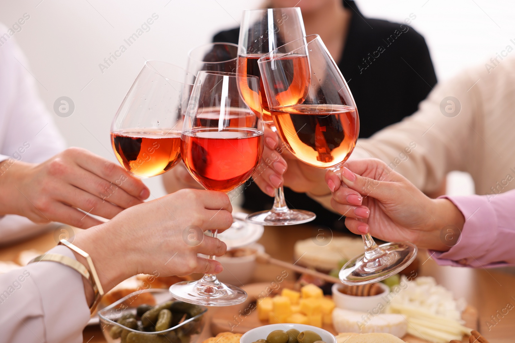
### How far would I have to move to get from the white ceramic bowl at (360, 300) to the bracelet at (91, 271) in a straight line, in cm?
approx 30.4 cm

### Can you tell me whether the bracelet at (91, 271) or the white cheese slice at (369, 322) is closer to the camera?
The bracelet is closer.

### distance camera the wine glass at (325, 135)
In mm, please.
About 521 mm from the camera.

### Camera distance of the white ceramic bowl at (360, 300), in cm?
It's about 69.2 cm away.

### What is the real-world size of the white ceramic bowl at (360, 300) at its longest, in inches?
2.4 in, roughly.

